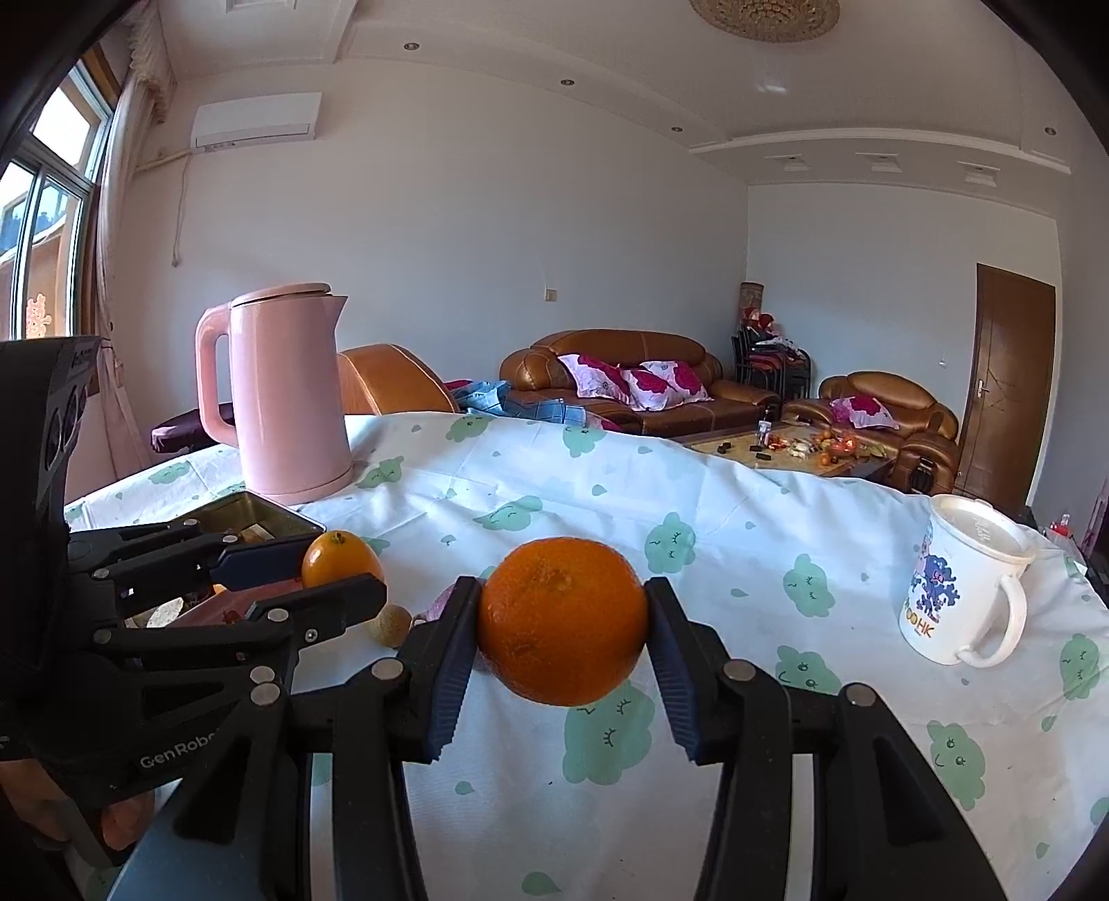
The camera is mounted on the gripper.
Would the big orange at 563,605 have to move leftward in the image to sit directly above or below the pink kettle?
yes
If the image were flipped left-to-right, on which side of the big orange at 563,605 would the pink kettle be, left or right?
right
If I tell someone to run a cable straight from the camera to one object, which needs less cable, the pink kettle or the big orange at 563,605?
the big orange
Using the usual image convention with the origin at the top-left corner, which has a smaller row index: the big orange at 563,605 or the pink kettle?
the pink kettle
Reading the photo as a north-up map, which of the pink kettle or the big orange at 563,605 would you reach first when walking in from its southern edge?
the big orange
If the camera's view of one object were obstructed by the other after lining them up, which would be doing the obstructing, the big orange at 563,605 or the pink kettle?
the big orange
